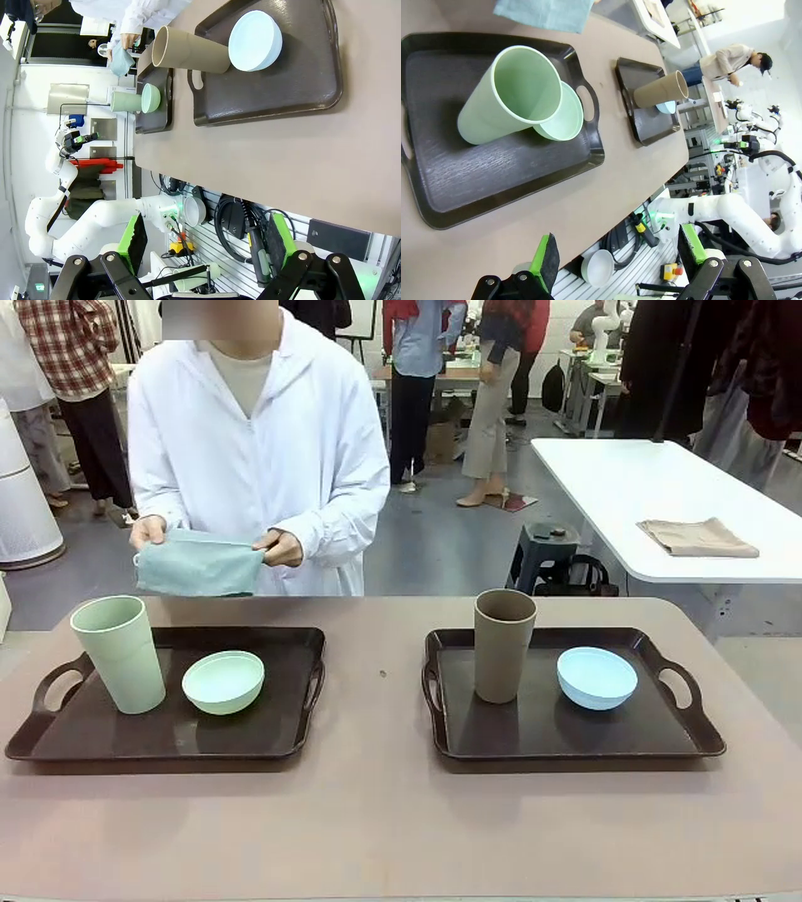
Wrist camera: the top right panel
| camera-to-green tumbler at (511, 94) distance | 29 cm |
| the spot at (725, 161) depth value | 254 cm |
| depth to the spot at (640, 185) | 66 cm |
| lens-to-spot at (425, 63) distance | 26 cm |
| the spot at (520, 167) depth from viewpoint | 37 cm |
